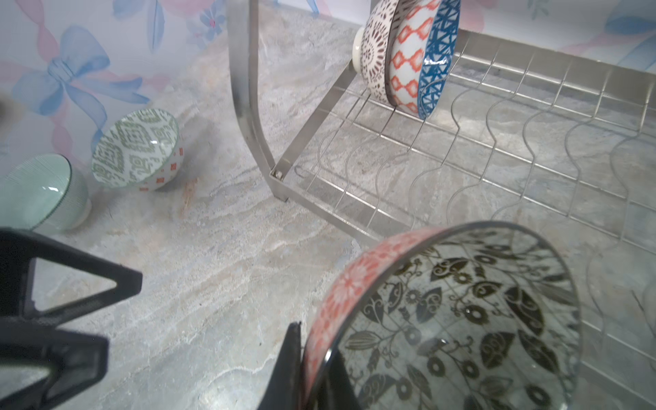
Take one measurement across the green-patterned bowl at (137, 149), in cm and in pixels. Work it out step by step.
Real size ≈ 12.3 cm
Opposite edges: (94, 149), (182, 149)
Apparent size = 182 − 94 = 88 px
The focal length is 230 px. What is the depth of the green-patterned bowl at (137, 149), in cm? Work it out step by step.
Distance = focal length × real size / apparent size = 230 × 12.3 / 88 = 32.1 cm
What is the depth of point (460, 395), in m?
0.103
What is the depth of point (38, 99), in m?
0.351
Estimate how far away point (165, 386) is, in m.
0.236
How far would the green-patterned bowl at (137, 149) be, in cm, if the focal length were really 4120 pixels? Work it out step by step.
Distance = focal length × real size / apparent size = 4120 × 12.3 / 88 = 575.9 cm
